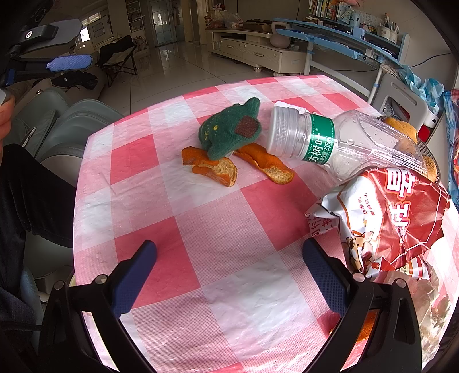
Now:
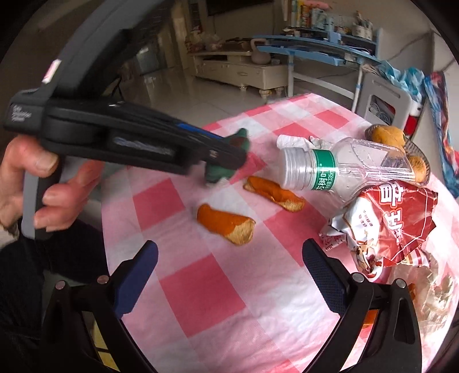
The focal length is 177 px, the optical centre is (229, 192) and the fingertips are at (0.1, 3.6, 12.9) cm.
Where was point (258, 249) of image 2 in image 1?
[227, 220]
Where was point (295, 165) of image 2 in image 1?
[284, 125]
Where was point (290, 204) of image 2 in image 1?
[276, 173]
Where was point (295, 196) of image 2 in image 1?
[282, 165]
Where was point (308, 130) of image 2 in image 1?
[313, 106]
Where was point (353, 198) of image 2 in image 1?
[353, 176]
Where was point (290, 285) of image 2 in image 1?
[259, 270]
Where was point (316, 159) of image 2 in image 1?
[311, 124]
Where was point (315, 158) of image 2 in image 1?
[311, 123]
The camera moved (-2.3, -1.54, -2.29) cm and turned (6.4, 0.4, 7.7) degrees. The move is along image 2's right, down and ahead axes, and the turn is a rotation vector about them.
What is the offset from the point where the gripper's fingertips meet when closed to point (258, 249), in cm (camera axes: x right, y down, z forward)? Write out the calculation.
In image 1: (227, 220)
Lens distortion: small
Without the rotation = (227, 220) rotated by (-6.4, -0.4, -7.7) degrees = (231, 241)
Shift in x = 231 - 258 = -27 px
Pixels from centre = 231 - 229 = 2 px
Depth = (focal length * move right - pixels from centre * move ahead) / shift = (177 * (-2.3) - 2 * (-2.29)) / (-27) = (-407.1 - (-4.58)) / (-27) = -402.52 / (-27) = 14.9 cm
Right of the camera ~ 2.5 cm
Down from the camera ~ 5.0 cm
From the fingertips = (right, down, depth) - fingertips = (2.5, 5.0, 14.9) - (0.1, 3.6, 12.9) = (2.4, 1.4, 2.0) cm
Between the fingers? no
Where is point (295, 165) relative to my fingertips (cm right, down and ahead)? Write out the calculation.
In image 1: (284, 125)
Lens distortion: too large to triangulate
Depth by eye ~ 14.0 cm
Right of the camera ~ 5.5 cm
Down from the camera ~ -2.3 cm
From the fingertips = (right, down, depth) - fingertips = (5.5, -2.3, 14.0) - (0.1, 3.6, 12.9) = (5.4, -5.9, 1.1) cm
Between the fingers? no
